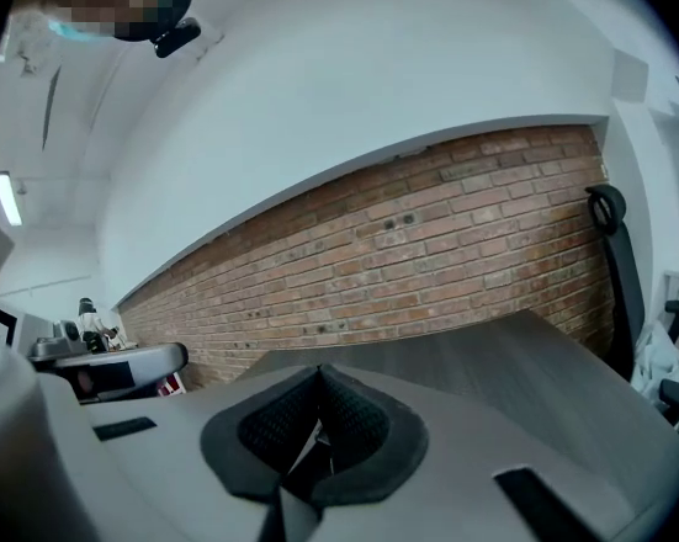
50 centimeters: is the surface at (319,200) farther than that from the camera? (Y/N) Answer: Y.
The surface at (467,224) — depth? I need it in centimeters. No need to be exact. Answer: The distance from the camera to the surface at (467,224) is 55 centimeters.
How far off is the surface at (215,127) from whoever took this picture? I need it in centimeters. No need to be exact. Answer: The estimated depth of the surface at (215,127) from the camera is 63 centimeters.
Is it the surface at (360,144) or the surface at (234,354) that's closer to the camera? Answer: Of the surface at (360,144) and the surface at (234,354), the shallower in depth is the surface at (360,144).
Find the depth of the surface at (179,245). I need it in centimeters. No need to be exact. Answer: The range from the camera to the surface at (179,245) is 81 centimeters.
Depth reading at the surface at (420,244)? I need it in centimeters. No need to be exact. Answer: Along the camera's viewing axis, the surface at (420,244) is 61 centimeters out.
